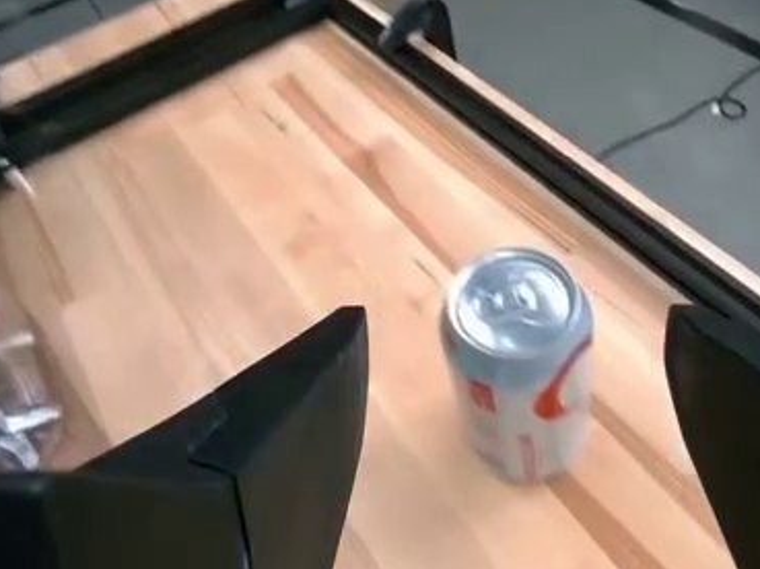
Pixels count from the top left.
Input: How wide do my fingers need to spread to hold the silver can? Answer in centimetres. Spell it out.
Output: Six centimetres
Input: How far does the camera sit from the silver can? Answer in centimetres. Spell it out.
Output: Twenty-seven centimetres
